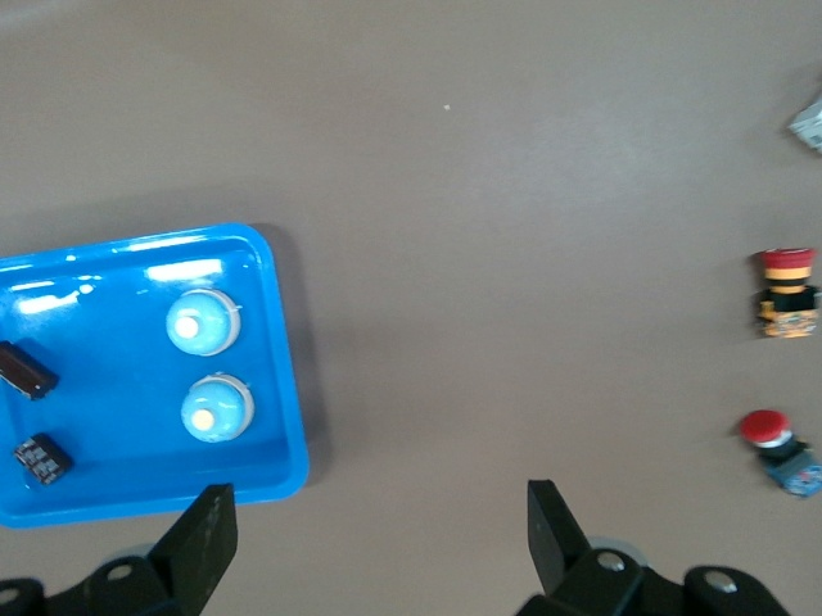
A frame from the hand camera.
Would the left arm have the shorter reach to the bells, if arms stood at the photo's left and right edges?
Yes.
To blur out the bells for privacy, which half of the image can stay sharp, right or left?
Right.
